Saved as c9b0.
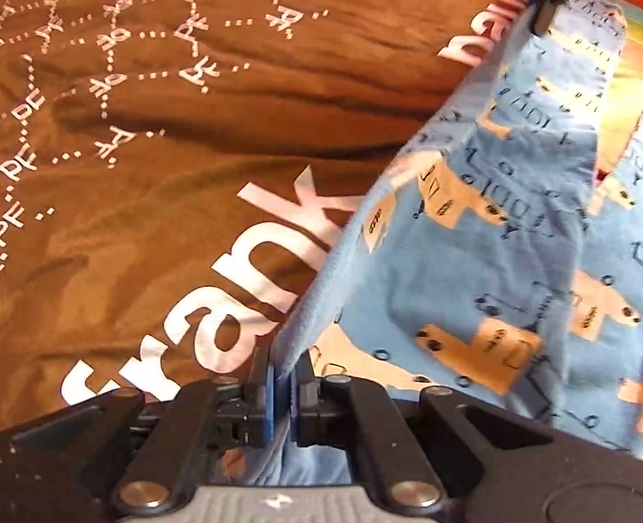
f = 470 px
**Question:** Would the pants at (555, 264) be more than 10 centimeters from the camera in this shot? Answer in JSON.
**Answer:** {"result": true}

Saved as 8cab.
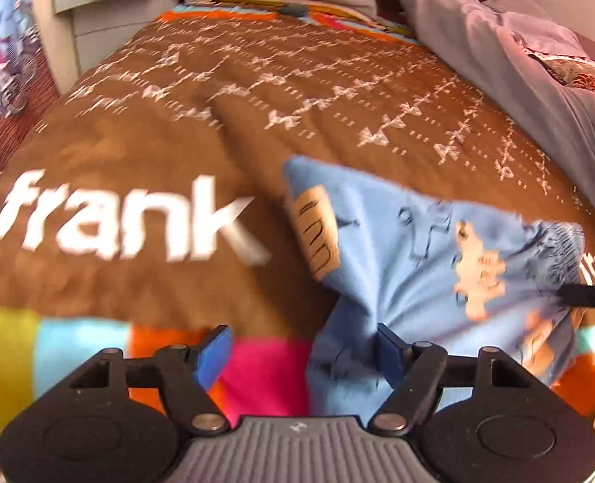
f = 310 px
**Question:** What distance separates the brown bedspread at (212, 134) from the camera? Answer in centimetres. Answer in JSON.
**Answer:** {"result_cm": 26.6}

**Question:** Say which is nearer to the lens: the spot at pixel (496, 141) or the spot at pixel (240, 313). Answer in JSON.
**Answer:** {"result": "spot at pixel (240, 313)"}

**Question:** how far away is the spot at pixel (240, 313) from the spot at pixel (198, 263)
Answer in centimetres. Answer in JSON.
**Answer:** {"result_cm": 4.3}

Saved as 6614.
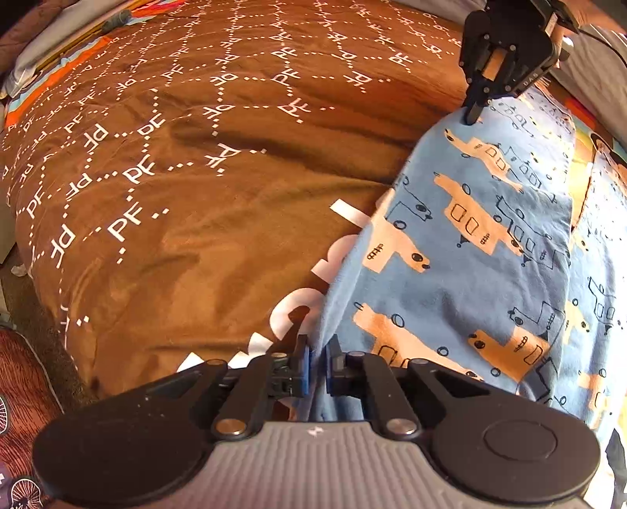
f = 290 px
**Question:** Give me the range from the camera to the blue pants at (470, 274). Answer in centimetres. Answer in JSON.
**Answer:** {"result_cm": 19.0}

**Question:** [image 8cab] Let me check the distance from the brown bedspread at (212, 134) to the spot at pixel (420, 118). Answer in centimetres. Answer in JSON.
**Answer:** {"result_cm": 28.1}

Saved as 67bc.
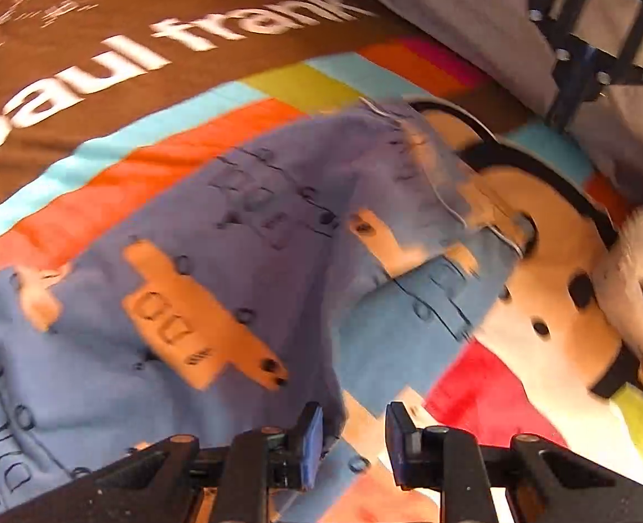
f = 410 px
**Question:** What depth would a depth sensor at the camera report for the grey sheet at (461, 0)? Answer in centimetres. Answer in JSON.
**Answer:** {"result_cm": 31.5}

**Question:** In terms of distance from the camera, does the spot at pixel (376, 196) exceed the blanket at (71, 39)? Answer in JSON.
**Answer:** {"result": false}

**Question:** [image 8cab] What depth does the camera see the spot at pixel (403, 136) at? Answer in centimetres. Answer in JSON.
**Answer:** {"result_cm": 33.4}

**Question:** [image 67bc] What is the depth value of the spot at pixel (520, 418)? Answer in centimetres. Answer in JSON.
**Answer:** {"result_cm": 19.8}

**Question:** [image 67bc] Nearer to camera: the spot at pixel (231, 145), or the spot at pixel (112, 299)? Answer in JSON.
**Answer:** {"result": "spot at pixel (112, 299)"}

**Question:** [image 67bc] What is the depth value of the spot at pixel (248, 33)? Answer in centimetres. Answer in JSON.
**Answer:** {"result_cm": 31.8}

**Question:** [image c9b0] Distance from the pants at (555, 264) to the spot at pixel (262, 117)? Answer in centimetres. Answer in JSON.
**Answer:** {"result_cm": 21.5}

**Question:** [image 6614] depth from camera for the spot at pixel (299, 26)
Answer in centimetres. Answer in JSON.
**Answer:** {"result_cm": 33.7}

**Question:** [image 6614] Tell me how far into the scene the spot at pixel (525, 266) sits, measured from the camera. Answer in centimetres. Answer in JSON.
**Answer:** {"result_cm": 19.5}

